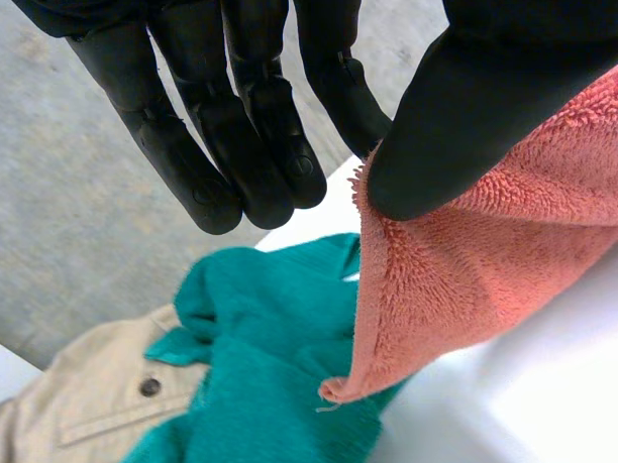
Query: Give me the difference in range between the spot at pixel (89, 357) and the spot at pixel (476, 434), the first being farther. Round it.
Result: 0.18 m
Query: Depth estimate for the button at (150, 388), please. Round it.
Result: 0.33 m
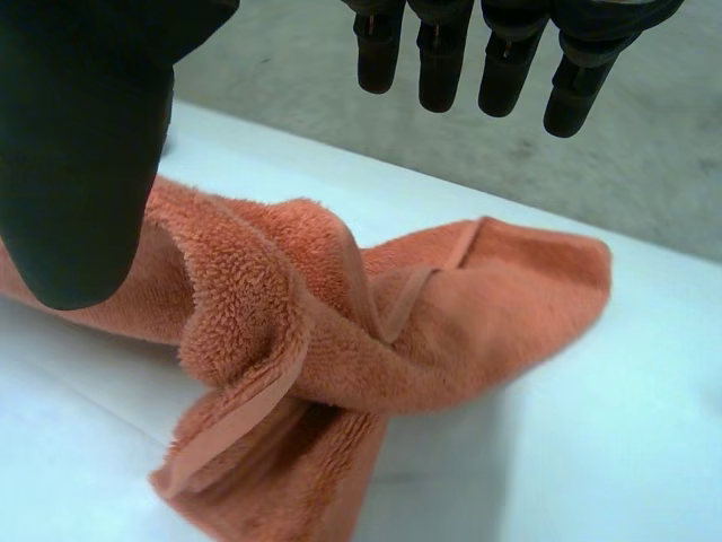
Query: Give me the difference in range between the spot at pixel (648, 81) and the spot at pixel (705, 417), the first being farther. Round it.
Result: 0.17 m
Query: Depth estimate for the spot at pixel (687, 466), please. Round it.
Result: 0.30 m
